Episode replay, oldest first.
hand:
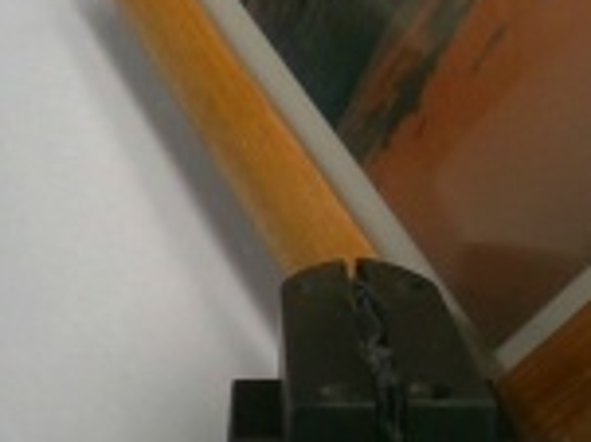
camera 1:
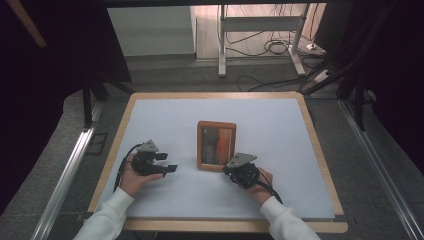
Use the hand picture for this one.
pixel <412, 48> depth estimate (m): 0.11
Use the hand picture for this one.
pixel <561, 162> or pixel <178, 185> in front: pixel <561, 162>
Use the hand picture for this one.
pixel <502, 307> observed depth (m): 0.09
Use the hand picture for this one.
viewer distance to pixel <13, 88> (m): 0.15
